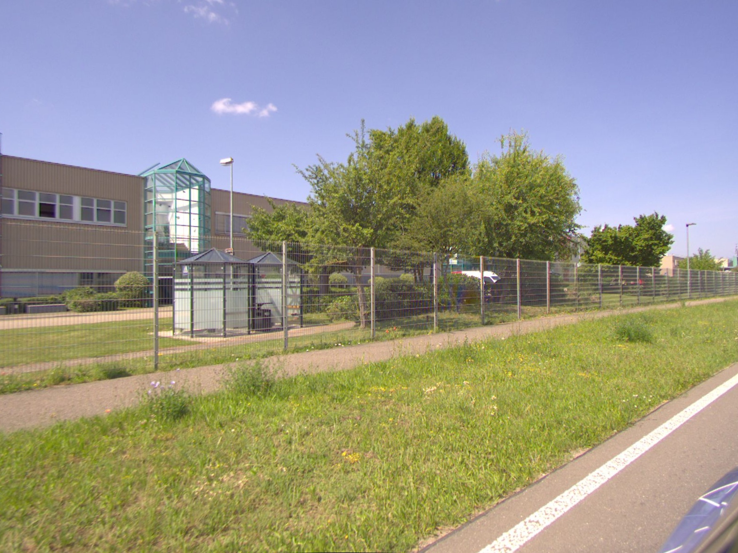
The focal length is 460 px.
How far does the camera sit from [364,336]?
10.7 metres

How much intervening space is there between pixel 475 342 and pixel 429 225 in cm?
646

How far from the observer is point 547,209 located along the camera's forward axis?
789 inches

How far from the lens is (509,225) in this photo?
758 inches

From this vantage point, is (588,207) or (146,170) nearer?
(588,207)

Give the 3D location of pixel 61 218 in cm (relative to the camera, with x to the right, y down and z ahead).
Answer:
(-2248, -407, 3233)

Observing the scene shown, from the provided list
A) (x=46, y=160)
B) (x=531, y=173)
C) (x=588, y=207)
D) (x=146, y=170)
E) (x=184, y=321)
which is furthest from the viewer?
(x=146, y=170)

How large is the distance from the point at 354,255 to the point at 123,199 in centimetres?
3045

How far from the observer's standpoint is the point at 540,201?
67.9 ft

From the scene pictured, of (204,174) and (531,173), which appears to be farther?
(204,174)

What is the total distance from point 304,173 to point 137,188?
29.8 meters

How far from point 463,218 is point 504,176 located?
3555 millimetres

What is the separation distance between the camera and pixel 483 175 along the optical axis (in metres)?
19.2

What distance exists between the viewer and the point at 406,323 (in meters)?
13.6

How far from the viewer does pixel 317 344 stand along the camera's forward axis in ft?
31.0

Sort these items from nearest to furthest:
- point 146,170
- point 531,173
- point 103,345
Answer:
1. point 103,345
2. point 531,173
3. point 146,170

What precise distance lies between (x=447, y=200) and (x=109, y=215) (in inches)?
1180

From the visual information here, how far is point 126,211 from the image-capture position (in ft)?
117

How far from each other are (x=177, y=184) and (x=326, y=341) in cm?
3756

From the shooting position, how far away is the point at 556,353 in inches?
342

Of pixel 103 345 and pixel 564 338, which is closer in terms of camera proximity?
pixel 564 338

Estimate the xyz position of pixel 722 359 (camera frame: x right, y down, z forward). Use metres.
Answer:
(5.95, 1.34, 8.06)

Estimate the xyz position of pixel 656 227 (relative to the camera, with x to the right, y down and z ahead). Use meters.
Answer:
(28.71, -4.71, 47.41)
